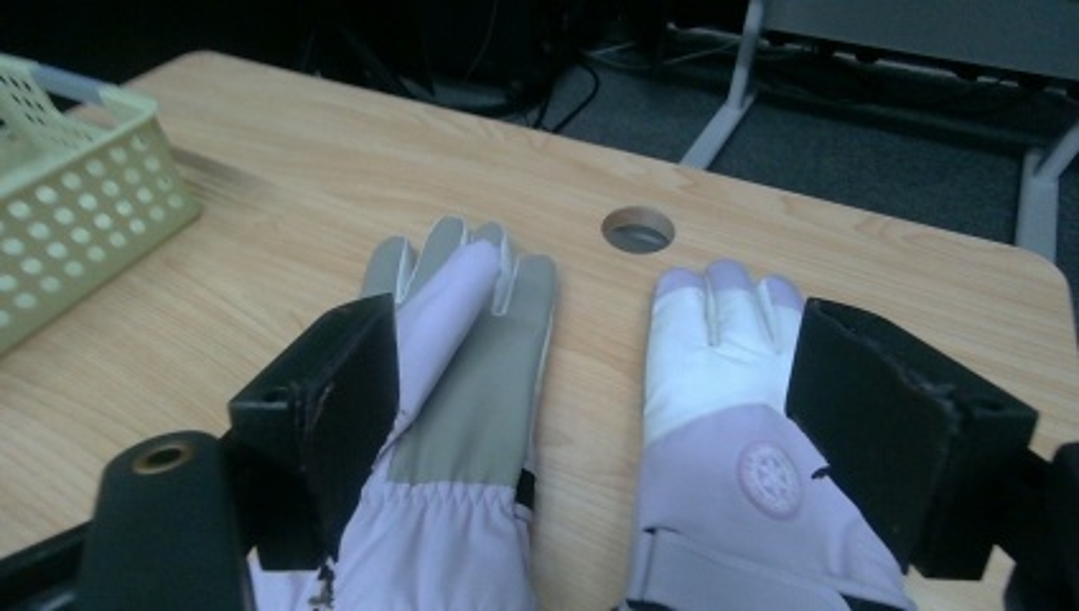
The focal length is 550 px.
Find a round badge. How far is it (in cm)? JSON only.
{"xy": [769, 484], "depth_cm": 21.6}
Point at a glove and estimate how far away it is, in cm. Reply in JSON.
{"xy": [754, 540], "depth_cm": 20.5}
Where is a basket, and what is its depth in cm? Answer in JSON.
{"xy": [95, 199], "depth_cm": 33.8}
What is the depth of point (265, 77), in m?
0.55
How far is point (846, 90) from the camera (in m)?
1.70
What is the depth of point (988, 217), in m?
1.30
